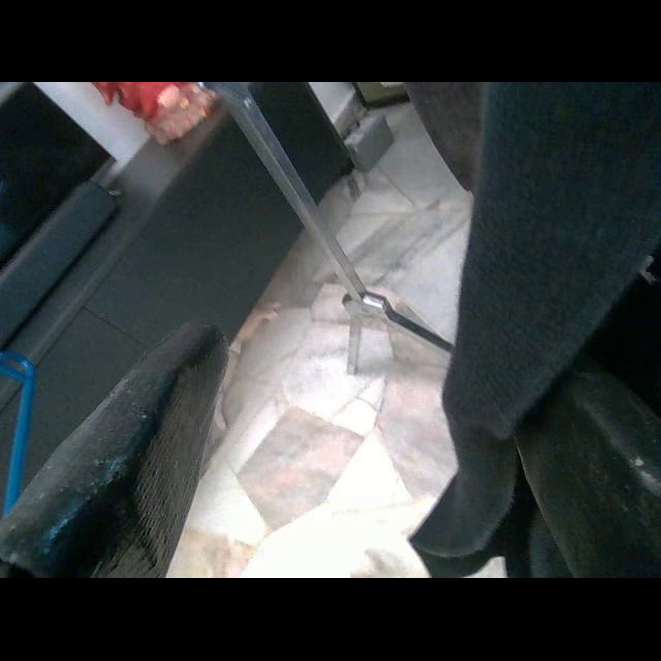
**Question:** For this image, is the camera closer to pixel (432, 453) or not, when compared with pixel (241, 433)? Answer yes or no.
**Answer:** yes

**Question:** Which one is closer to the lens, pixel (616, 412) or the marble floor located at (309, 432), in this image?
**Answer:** pixel (616, 412)

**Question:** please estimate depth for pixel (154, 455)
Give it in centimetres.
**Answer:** around 6.2 cm

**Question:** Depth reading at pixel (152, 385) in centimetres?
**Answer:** around 6.8 cm

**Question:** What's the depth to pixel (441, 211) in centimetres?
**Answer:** around 108.1 cm

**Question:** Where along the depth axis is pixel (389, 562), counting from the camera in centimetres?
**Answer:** around 70.6 cm

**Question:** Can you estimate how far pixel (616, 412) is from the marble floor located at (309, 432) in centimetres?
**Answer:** around 89.1 cm

